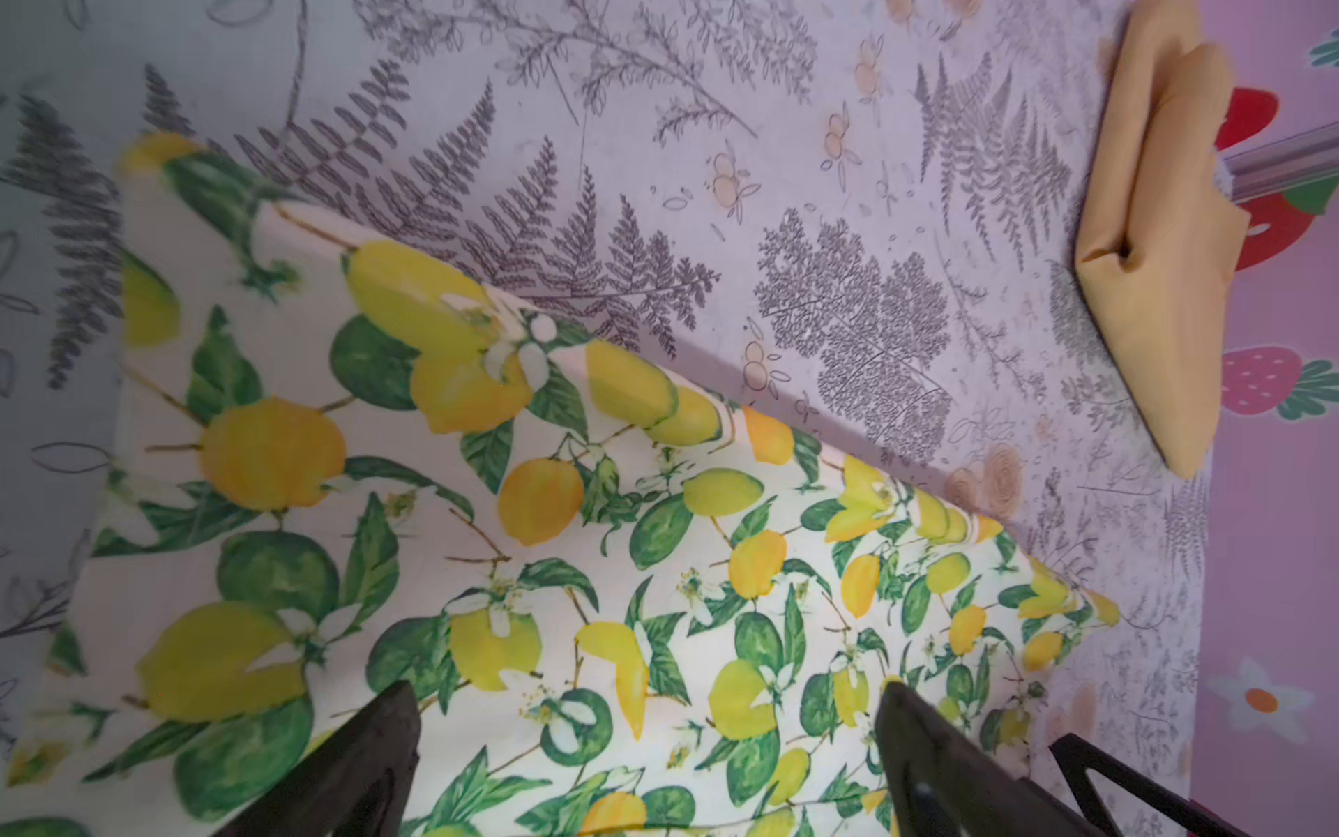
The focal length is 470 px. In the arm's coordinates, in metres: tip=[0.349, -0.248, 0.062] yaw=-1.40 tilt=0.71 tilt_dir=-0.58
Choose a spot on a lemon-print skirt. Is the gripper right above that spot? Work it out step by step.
Lemon-print skirt: at (415, 486)
Where the gripper would land: (581, 631)
Offset right in the picture ≈ -0.042 m
Offset up in the picture ≈ 0.041 m
Picture right, in the arm's axes = (cos(yaw), sin(yaw)) = (cos(-1.40), sin(-1.40)) = (0.170, -0.985)
Picture up, in the arm's axes = (-sin(yaw), cos(yaw)) = (0.985, 0.170)
Move = offset right · picture right + offset up · picture up = -0.042 · (0.170, -0.985) + 0.041 · (0.985, 0.170) = (0.033, 0.048) m
New position = tip + move = (0.349, -0.248) + (0.033, 0.048) = (0.382, -0.200) m
Length of the move = √(0.033² + 0.048²) = 0.058 m
Lined up (within 0.02 m)? 0.058 ≥ 0.02, so no
